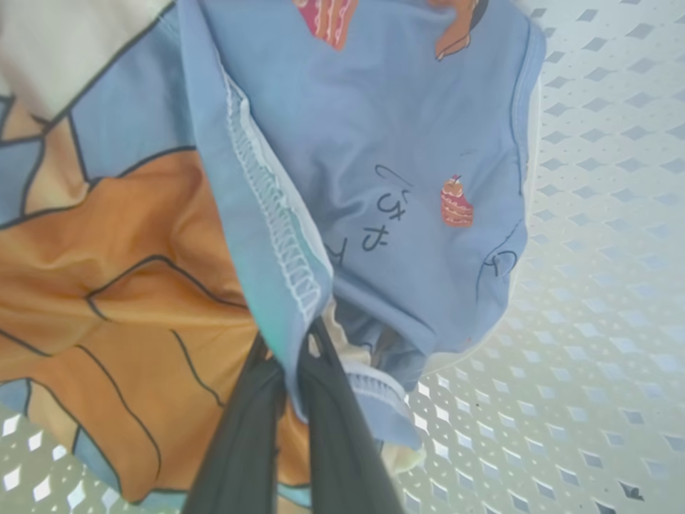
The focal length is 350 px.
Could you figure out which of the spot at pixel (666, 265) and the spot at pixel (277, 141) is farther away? The spot at pixel (666, 265) is the farther one.
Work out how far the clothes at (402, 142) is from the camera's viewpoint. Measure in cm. 11.7 cm from the camera.
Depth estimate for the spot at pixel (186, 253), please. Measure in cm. Its depth is about 9.9 cm.
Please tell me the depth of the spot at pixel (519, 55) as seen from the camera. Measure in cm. About 13.4 cm.
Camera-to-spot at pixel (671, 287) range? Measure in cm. Maybe 13.5 cm.
